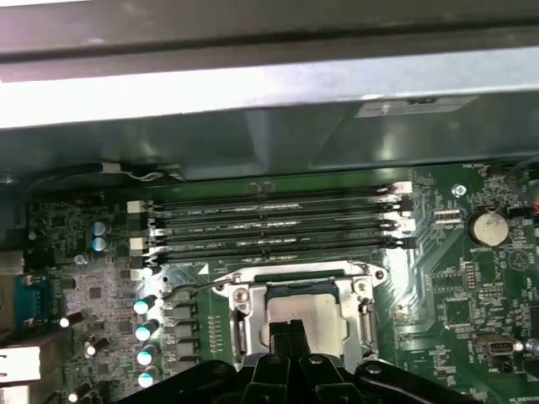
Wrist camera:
Q1. Before the grasp: does the coin battery at pixel (484, 225) fit within a 1 cm grip aperture? Reply YES or NO.
A1. NO

Q2. What's the range from the camera to the cpu cover at pixel (240, 313)? I need it in centimetres.
A2. 19.5

Q3. What's the camera's distance to the coin battery at pixel (484, 225)? I need it in centimetres.
A3. 19.2

